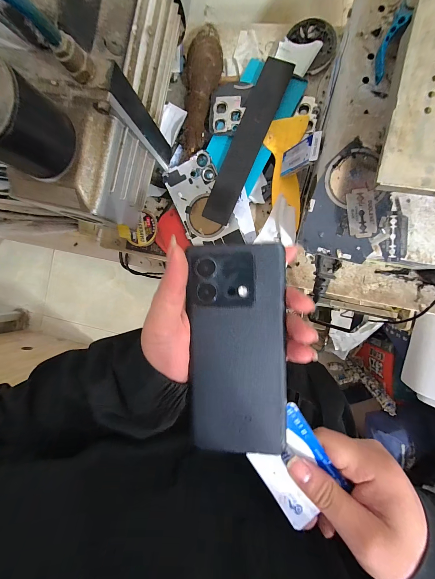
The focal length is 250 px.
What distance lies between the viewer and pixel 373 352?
3.401ft

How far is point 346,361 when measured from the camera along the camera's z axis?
112.8cm

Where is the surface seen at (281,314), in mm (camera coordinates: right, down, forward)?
(48, 19, 185)

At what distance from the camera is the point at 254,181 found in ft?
0.96

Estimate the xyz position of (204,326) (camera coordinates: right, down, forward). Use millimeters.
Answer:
(-10, 29, 191)

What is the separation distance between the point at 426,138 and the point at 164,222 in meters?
0.26

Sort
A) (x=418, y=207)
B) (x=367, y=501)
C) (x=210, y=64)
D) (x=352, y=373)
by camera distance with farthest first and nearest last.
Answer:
(x=352, y=373) > (x=210, y=64) > (x=418, y=207) > (x=367, y=501)

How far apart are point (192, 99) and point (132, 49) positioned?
9.6 cm

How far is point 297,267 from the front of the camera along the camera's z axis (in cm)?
30.2

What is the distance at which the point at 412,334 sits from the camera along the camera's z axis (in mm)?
767

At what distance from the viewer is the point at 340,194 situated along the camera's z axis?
0.22m

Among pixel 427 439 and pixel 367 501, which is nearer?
pixel 367 501

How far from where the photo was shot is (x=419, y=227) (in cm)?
20.9

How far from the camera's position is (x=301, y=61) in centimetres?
28.4

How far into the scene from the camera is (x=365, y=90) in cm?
21.4

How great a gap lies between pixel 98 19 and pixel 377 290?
360 millimetres

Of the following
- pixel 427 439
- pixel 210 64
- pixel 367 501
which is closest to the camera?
pixel 367 501

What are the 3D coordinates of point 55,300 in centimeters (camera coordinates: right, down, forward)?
(-101.3, 7.2, 154.3)

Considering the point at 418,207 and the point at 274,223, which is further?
the point at 274,223

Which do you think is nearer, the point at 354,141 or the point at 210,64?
the point at 354,141

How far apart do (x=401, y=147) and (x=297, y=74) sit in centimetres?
20.4

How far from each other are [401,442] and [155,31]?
1.13 metres

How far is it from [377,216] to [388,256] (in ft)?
0.12
